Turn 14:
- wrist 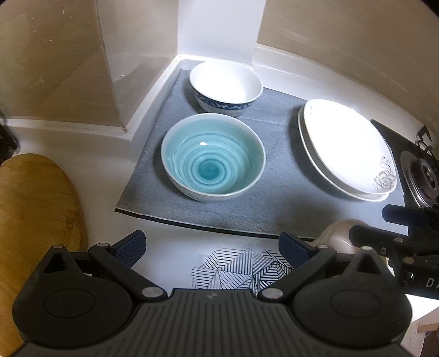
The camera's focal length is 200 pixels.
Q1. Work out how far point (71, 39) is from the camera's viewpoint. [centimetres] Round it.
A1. 12 cm.

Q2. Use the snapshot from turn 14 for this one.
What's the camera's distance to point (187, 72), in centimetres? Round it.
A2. 37 cm.

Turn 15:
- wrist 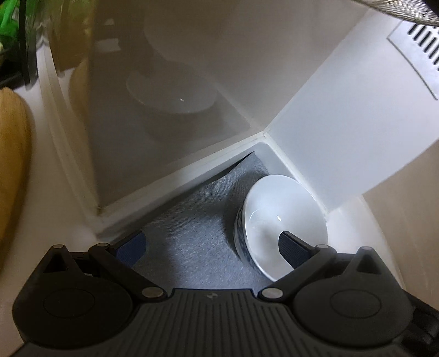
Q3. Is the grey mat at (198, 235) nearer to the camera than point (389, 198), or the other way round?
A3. The grey mat at (198, 235).

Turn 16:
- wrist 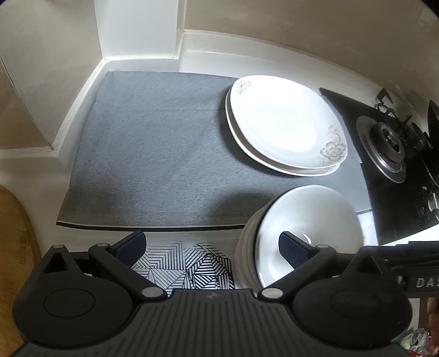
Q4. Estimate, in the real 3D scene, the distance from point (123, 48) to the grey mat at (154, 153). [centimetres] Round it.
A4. 23 cm.

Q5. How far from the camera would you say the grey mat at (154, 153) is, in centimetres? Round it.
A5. 29 cm.

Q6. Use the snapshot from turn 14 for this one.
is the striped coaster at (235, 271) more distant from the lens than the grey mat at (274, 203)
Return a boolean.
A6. False

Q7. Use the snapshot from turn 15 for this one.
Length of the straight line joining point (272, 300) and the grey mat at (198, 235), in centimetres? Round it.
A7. 17 cm.

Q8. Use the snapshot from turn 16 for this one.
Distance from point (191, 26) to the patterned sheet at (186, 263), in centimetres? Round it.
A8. 50 cm.

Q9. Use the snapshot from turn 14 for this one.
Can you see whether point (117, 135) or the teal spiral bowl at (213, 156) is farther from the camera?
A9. The teal spiral bowl at (213, 156).

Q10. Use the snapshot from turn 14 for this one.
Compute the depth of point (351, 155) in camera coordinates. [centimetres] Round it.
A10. 32 cm.

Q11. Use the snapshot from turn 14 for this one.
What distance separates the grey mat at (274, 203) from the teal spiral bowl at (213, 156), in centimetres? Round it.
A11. 11 cm.

